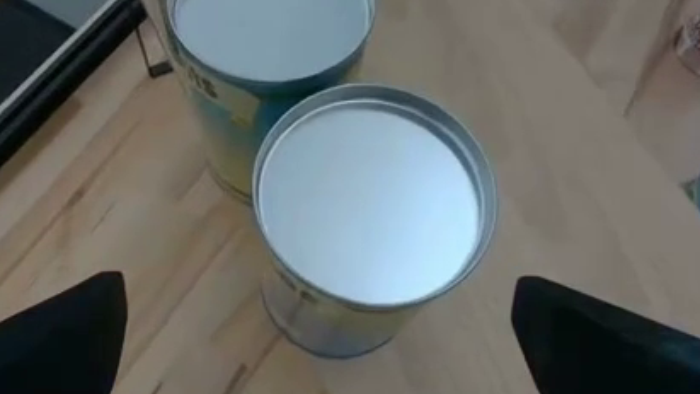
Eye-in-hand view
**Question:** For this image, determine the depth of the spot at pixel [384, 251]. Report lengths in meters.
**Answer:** 0.148 meters

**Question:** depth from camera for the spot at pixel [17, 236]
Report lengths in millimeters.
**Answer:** 372 millimeters

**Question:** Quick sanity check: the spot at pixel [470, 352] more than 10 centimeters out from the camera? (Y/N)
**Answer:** Y

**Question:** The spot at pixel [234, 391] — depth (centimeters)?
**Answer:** 35.3 centimeters

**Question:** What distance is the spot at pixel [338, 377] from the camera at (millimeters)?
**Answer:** 228 millimeters

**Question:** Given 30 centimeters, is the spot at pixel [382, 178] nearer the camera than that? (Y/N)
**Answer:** Y

